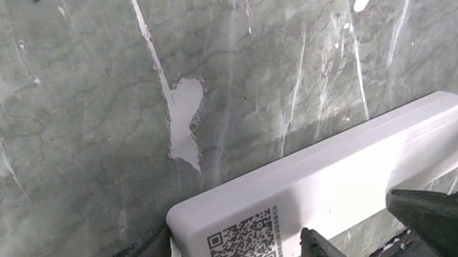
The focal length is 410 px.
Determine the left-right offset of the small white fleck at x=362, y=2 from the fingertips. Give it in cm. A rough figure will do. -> right 5 centimetres
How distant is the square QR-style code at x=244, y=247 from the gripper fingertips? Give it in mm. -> approx. 6 millimetres
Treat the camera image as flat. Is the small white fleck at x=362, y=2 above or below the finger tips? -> above
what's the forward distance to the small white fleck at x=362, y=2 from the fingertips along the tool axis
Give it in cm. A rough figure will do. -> approx. 7 centimetres
